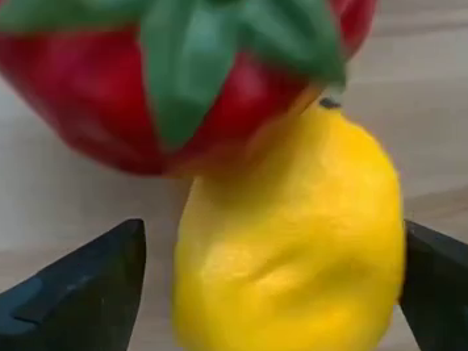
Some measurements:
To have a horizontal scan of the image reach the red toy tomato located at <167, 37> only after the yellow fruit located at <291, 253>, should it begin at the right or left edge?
right

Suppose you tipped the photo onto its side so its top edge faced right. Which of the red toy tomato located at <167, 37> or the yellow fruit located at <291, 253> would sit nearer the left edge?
the yellow fruit

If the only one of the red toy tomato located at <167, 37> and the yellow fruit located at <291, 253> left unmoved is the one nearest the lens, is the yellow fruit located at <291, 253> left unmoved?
no

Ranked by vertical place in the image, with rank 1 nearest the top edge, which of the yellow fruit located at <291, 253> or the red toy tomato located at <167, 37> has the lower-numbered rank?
the red toy tomato

